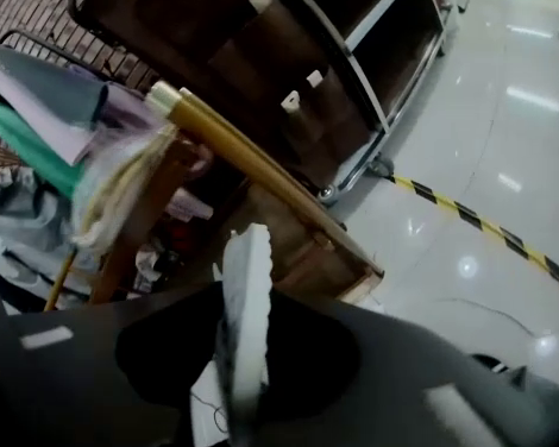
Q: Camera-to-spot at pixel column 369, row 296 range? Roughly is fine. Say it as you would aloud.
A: Sixty-eight centimetres.
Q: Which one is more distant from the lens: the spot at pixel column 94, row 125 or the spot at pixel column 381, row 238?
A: The spot at pixel column 381, row 238.
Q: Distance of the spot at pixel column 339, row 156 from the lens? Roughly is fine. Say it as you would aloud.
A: Sixty centimetres.
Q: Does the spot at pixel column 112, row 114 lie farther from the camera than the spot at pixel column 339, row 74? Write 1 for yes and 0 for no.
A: 0
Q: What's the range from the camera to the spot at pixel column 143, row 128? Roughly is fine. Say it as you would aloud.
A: Thirty-three centimetres.
